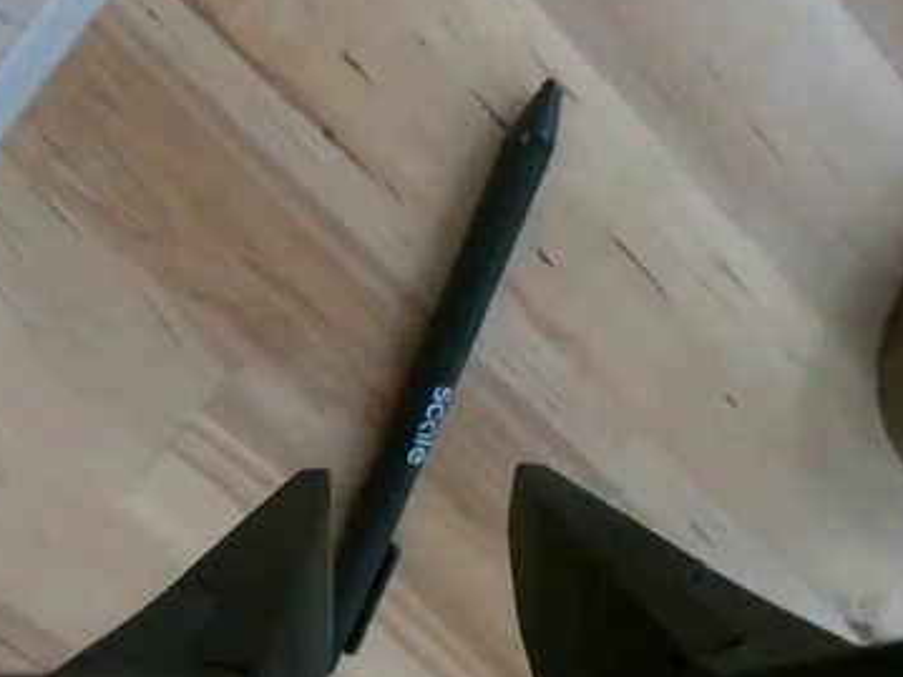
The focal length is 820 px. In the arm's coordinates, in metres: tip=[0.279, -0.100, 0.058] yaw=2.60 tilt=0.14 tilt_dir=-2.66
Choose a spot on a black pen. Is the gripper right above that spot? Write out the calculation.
Black pen: pixel (365, 557)
Spot straight below the gripper: (365, 368)
Gap right in the image ≈ 0.000 m
Gap up in the image ≈ -0.043 m
Image right, in the arm's axes = (cos(yaw), sin(yaw)) = (cos(2.60), sin(2.60)) = (-0.857, 0.516)
Image up, in the arm's axes = (-sin(yaw), cos(yaw)) = (-0.516, -0.857)
Move = gap right × image right + gap up × image up = 0.000 × (-0.857, 0.516) + (-0.043) × (-0.516, -0.857) = (0.022, 0.037) m
New position = tip + move = (0.279, -0.100) + (0.022, 0.037) = (0.301, -0.063) m
Distance to move = √(0.022² + 0.037²) = 0.043 m
Lined up (within 0.02 m)? 0.043 ≥ 0.02, so no
